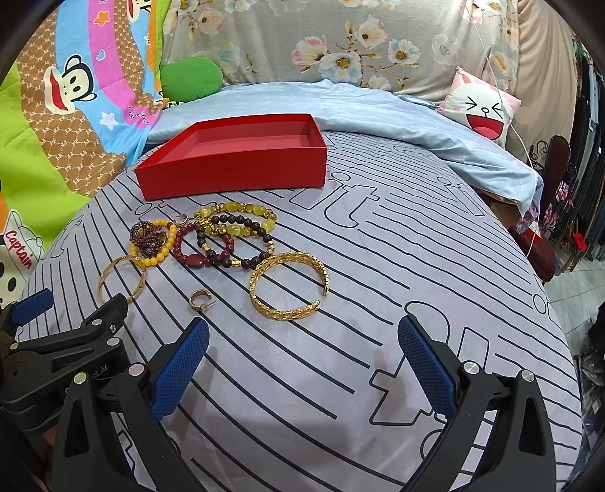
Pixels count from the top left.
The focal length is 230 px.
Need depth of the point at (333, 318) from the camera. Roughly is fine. 0.15 m
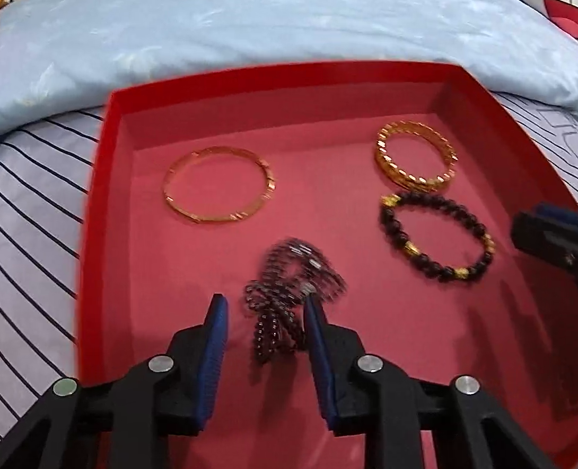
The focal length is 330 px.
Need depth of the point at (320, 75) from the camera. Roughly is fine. 0.18 m
